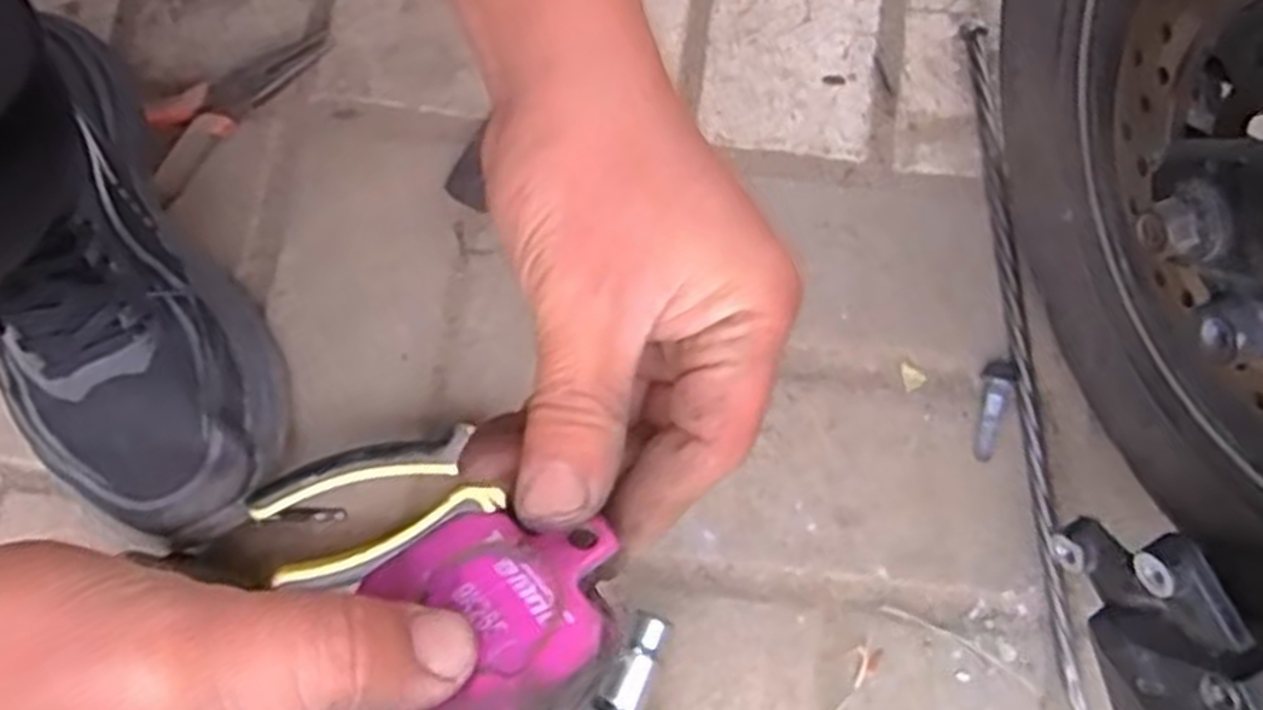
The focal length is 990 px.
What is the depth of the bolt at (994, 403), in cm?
46.6
